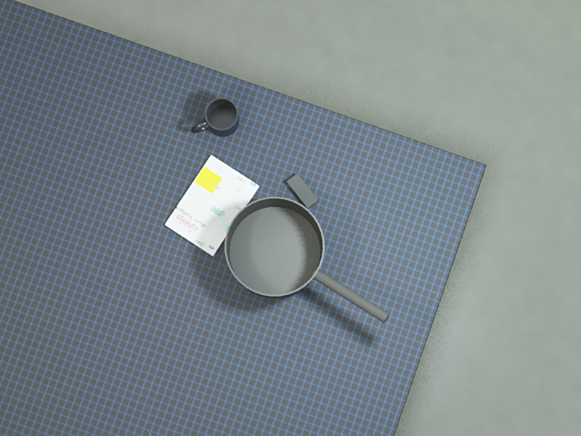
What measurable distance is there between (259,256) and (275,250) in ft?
0.116

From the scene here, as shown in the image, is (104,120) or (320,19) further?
(320,19)

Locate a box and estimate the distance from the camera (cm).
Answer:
(302,191), 304.5 cm

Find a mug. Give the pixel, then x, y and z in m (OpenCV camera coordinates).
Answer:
[219,118], at (-0.148, -0.209, 3.082)

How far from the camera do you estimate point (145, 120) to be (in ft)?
10.122

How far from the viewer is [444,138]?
382.5 centimetres

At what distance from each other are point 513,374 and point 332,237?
917 millimetres

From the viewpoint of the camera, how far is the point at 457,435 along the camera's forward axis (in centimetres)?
373.1

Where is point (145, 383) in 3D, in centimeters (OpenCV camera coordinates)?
(-29.7, 33.9, 301.8)

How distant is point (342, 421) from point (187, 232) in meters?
0.502

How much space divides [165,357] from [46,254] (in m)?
0.327

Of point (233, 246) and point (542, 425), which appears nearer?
point (233, 246)

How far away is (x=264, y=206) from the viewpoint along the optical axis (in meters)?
3.031

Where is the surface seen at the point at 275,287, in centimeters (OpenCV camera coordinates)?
(-3.1, 14.3, 303.9)

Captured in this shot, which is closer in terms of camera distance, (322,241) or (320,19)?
(322,241)

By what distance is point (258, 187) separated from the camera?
305.9 cm

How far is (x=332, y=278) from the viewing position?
2930 mm

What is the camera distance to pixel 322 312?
119.56 inches

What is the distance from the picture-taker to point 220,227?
304.8 centimetres
